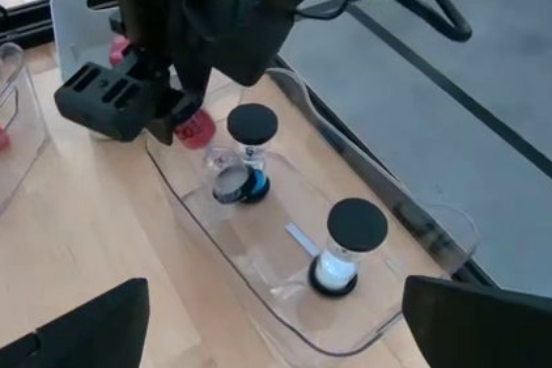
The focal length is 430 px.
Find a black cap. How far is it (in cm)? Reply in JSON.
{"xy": [253, 121], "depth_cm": 38.5}
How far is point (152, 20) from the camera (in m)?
0.26
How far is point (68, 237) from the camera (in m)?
0.43
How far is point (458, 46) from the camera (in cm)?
200.0
